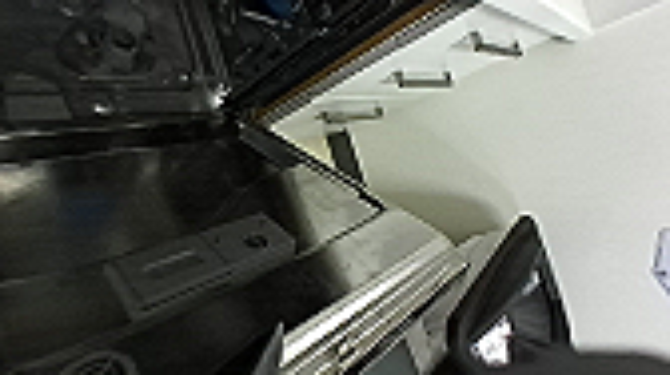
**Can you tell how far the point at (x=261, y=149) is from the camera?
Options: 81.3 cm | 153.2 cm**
81.3 cm

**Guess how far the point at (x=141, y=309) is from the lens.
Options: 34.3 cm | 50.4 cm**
34.3 cm

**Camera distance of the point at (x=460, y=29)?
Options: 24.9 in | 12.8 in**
24.9 in

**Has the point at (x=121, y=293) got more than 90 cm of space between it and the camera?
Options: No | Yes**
No

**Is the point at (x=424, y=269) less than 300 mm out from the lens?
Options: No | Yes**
No

